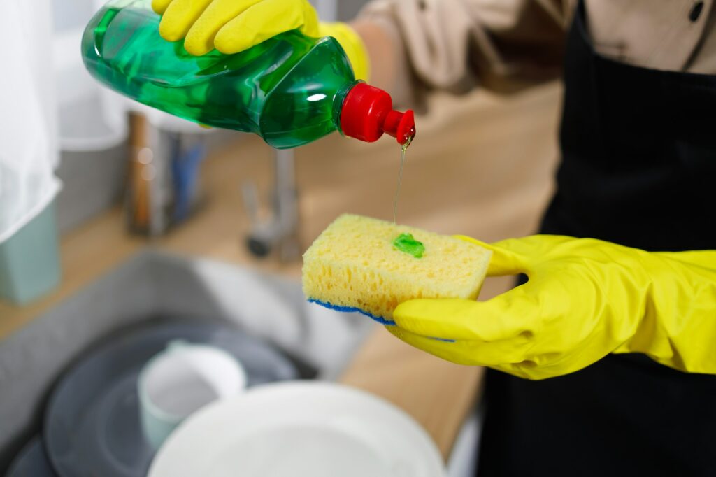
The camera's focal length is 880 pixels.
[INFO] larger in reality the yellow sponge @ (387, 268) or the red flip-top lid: the yellow sponge
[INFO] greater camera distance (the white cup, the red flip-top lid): the white cup
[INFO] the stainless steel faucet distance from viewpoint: 0.83 m
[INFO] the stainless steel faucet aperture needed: 0.05 m
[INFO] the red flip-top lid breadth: 0.03 m
